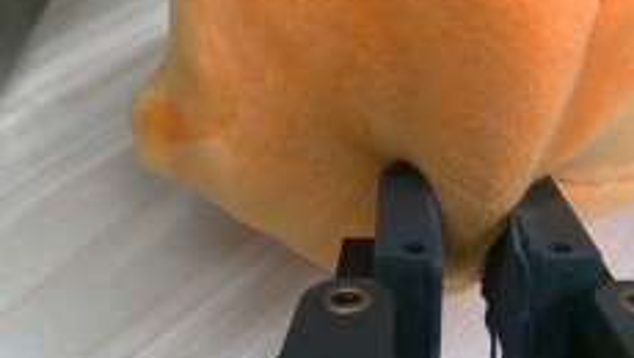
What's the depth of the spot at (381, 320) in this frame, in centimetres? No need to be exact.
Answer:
7 centimetres
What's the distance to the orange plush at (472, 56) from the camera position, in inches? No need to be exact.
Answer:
3 inches
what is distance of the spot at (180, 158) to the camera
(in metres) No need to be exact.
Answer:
0.13 metres
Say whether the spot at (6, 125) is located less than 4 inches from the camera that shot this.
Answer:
no
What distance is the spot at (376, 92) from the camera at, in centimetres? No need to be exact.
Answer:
9 centimetres
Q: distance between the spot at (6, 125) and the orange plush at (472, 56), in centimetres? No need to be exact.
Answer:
14 centimetres
